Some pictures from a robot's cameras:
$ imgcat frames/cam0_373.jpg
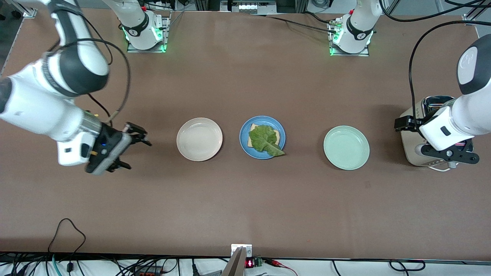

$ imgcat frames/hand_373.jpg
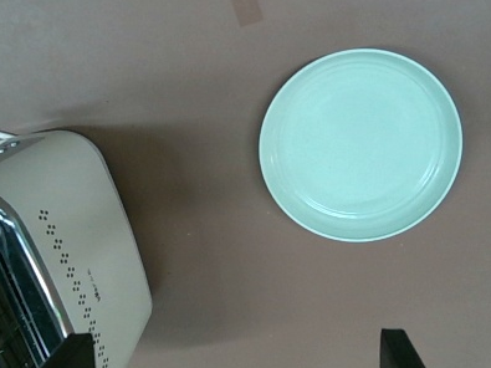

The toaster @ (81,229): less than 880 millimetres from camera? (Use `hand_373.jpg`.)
yes

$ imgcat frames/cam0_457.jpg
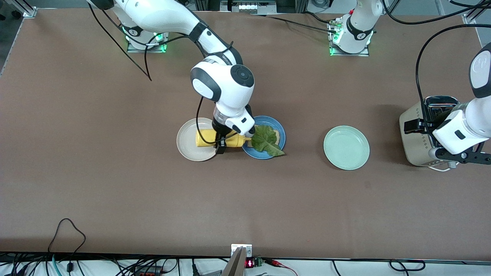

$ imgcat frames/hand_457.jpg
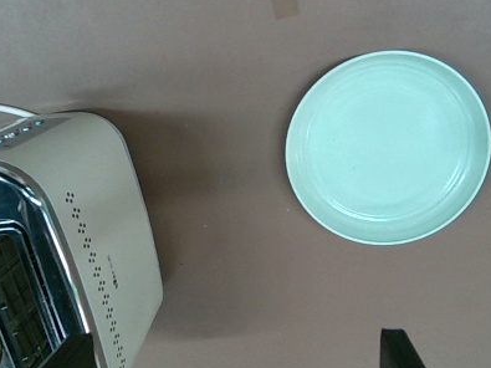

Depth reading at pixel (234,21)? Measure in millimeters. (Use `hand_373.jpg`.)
The camera sees pixel (234,21) at a depth of 460 millimetres.

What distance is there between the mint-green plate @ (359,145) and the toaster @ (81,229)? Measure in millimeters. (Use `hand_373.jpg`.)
Measured in 3D, the distance from the mint-green plate @ (359,145) to the toaster @ (81,229) is 277 millimetres.

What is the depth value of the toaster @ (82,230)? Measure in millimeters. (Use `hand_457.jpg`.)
Along the camera's viewing axis, the toaster @ (82,230) is 385 millimetres out.

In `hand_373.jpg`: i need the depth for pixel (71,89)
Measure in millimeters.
The camera is separated from pixel (71,89) by 500 millimetres.

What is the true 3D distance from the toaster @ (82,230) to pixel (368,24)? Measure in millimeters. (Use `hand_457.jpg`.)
The Euclidean distance from the toaster @ (82,230) to pixel (368,24) measures 313 millimetres.

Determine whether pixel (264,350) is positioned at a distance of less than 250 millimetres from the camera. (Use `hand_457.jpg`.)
no

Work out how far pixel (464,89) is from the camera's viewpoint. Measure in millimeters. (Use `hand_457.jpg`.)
Measured from the camera, pixel (464,89) is 440 millimetres away.

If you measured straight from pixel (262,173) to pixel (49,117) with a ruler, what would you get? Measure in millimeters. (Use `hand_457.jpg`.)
The 3D distance between pixel (262,173) and pixel (49,117) comes to 221 millimetres.

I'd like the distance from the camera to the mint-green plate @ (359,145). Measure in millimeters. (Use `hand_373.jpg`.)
From the look of it, the mint-green plate @ (359,145) is 486 millimetres from the camera.

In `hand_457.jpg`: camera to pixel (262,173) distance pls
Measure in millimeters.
The depth of pixel (262,173) is 510 millimetres.

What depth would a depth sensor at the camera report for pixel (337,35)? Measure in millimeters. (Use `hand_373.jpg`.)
Pixel (337,35) lies at roughly 456 millimetres from the camera.

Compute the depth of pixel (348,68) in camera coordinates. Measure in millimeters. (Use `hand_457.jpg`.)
Pixel (348,68) sits 449 millimetres from the camera.

